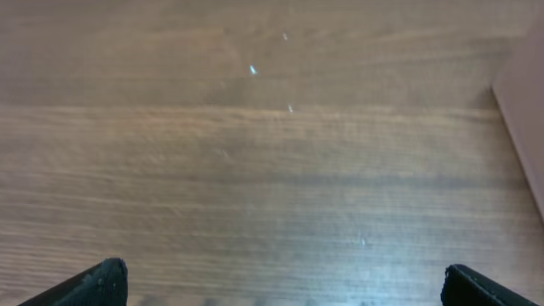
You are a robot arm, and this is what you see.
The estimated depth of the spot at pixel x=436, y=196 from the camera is 23 centimeters.
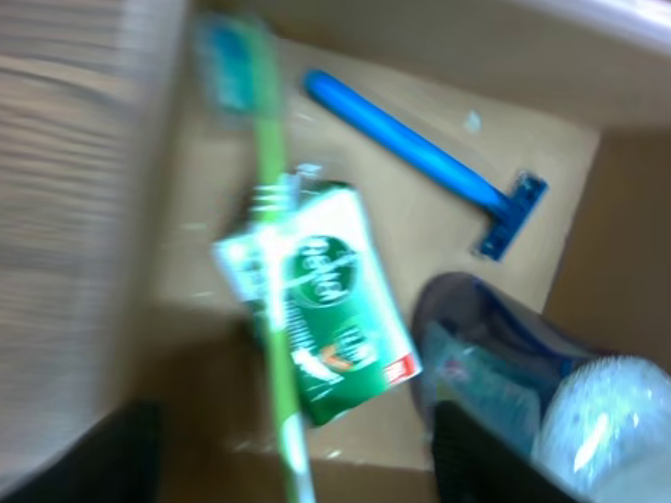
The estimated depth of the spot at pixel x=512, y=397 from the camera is 15 centimeters.
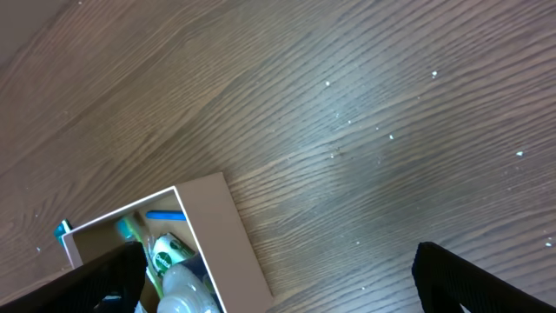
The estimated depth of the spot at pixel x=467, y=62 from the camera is 29 centimeters.
